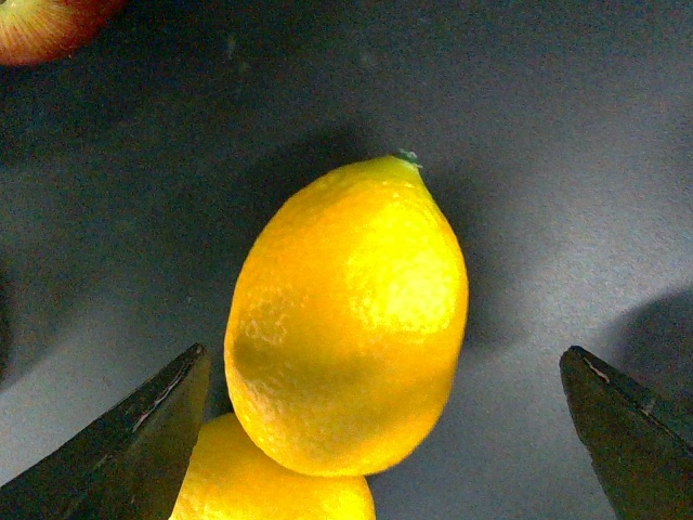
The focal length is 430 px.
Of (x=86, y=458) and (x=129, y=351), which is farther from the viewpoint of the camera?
(x=129, y=351)

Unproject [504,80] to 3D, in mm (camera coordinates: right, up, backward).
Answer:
(47, 56, -129)

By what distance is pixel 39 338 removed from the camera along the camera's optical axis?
162 millimetres

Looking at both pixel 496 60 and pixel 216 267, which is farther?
pixel 216 267

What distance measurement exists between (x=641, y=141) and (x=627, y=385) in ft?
0.27

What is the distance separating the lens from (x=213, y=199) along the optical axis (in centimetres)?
14.5

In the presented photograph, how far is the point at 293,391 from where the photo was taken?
3.64 inches

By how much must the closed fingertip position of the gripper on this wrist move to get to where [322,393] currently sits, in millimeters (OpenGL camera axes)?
(-13, -5, 10)

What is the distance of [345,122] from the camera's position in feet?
0.45

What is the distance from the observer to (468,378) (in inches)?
5.68

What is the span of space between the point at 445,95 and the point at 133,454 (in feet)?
0.40

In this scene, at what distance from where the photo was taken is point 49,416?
0.17m

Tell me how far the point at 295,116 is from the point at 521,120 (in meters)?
0.07

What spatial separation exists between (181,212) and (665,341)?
0.534 feet

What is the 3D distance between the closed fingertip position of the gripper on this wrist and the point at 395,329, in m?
0.01

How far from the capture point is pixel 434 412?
0.10 meters

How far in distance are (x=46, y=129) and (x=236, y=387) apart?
0.12m

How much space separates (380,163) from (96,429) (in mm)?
77

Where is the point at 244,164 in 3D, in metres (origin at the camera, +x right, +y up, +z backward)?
(-0.034, 0.033, -0.142)

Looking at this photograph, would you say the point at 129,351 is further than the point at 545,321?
Yes

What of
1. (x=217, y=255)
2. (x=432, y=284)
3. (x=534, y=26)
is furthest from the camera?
(x=217, y=255)

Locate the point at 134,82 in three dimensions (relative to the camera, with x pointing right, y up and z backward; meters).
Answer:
(-0.070, 0.060, -0.141)

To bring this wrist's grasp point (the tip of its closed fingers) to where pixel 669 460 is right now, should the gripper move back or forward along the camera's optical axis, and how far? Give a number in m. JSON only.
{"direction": "back", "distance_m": 0.030}

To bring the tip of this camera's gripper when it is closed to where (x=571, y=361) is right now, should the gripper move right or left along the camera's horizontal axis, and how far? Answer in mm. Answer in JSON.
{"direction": "right", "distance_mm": 43}

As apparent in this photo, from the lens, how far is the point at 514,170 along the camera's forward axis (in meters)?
0.13

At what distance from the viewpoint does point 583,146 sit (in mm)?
129

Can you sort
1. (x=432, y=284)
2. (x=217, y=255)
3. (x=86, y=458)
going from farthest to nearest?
(x=217, y=255) > (x=432, y=284) > (x=86, y=458)
